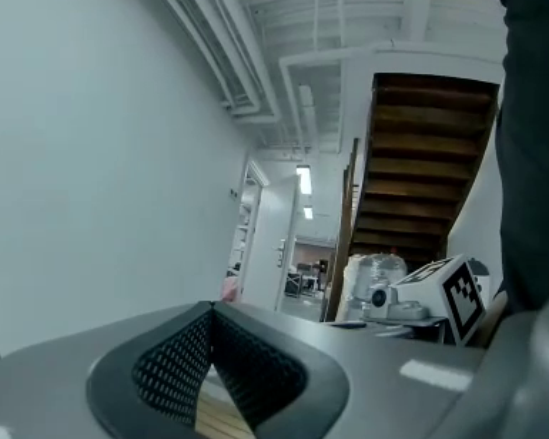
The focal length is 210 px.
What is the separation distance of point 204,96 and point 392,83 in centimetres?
155.3

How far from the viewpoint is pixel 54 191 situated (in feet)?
1.768

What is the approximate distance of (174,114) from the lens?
1190mm

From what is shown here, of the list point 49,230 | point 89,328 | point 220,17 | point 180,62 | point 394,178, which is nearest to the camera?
point 49,230

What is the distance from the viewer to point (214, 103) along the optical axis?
5.461 ft

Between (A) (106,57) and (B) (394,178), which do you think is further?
(B) (394,178)

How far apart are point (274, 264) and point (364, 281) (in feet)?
3.507

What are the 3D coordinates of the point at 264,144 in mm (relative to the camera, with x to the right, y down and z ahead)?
(-106, -1017, 2850)

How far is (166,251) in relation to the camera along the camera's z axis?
127.8 cm

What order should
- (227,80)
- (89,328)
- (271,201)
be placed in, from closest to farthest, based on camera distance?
(89,328)
(227,80)
(271,201)

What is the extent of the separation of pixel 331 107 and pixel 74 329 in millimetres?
2723

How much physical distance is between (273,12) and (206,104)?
874 mm

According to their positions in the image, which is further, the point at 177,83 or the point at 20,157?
the point at 177,83

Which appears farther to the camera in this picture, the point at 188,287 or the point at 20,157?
the point at 188,287

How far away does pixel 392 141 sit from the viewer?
1918mm

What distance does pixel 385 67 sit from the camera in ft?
4.546

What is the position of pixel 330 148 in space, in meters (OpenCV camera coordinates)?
(0.740, -0.890, 2.759)

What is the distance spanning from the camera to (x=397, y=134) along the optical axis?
1918 millimetres

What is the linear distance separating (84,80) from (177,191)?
885mm

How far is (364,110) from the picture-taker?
1.924m

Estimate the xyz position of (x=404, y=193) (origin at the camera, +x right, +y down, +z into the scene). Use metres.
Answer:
(1.385, -0.254, 2.247)

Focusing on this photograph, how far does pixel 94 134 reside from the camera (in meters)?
0.675

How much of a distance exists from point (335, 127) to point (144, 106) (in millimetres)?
2169
